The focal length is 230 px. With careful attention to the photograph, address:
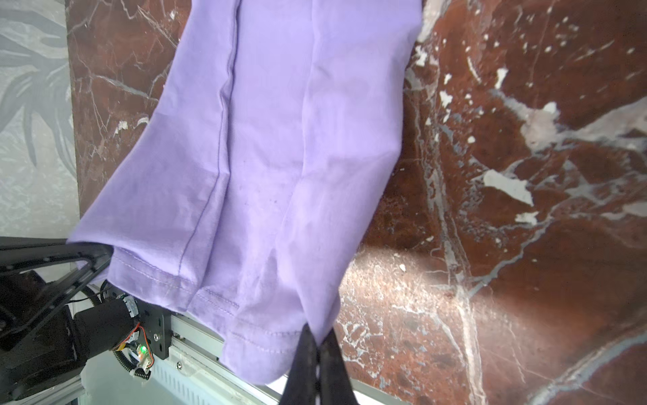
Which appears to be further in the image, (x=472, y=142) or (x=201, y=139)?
(x=201, y=139)

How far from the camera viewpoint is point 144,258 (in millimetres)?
174

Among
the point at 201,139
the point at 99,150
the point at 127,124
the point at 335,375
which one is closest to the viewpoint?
the point at 335,375

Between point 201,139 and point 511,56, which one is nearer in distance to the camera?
point 511,56

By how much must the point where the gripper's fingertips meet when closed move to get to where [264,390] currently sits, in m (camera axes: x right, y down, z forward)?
(-0.053, 0.136, 0.148)

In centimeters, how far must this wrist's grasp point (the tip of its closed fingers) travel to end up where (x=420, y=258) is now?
10.0

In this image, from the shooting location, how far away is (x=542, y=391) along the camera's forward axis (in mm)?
131

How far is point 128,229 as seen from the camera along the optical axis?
17.6 centimetres

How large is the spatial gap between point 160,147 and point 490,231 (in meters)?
0.26

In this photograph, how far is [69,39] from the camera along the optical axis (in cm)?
45.1

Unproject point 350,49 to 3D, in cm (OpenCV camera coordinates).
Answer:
(2.5, -10.3, 16.3)

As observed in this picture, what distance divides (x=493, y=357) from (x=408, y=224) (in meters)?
0.09

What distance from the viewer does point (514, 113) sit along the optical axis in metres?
0.13

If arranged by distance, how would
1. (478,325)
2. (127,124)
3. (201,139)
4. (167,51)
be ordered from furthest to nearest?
(127,124), (167,51), (201,139), (478,325)

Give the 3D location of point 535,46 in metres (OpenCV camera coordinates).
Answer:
(0.120, -0.080, 0.124)

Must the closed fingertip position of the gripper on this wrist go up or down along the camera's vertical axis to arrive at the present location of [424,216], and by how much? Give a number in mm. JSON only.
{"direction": "up", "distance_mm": 42}

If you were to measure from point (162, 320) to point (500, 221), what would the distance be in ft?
1.31

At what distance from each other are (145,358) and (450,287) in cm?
44.5

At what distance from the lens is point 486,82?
0.14m

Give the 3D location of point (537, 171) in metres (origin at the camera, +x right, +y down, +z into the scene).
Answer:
(0.124, -0.017, 0.127)

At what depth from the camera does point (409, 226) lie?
0.16 meters

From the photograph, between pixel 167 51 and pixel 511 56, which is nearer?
pixel 511 56

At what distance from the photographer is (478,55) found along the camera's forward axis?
0.14 metres

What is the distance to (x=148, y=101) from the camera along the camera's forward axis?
321mm

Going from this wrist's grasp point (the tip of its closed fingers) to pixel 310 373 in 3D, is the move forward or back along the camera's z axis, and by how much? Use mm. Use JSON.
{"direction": "back", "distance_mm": 27}

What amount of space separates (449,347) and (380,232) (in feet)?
0.28

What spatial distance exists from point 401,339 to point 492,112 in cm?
15.3
